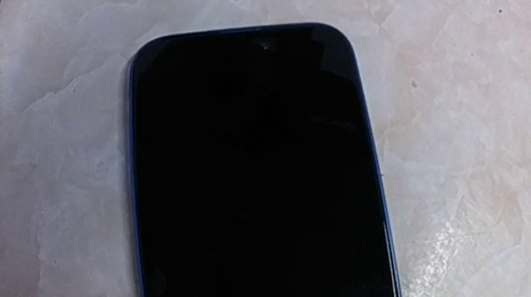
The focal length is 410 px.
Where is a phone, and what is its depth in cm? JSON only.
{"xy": [269, 274], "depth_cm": 10.7}
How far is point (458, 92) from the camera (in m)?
0.140
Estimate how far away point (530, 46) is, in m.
0.153
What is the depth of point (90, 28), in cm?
13.2
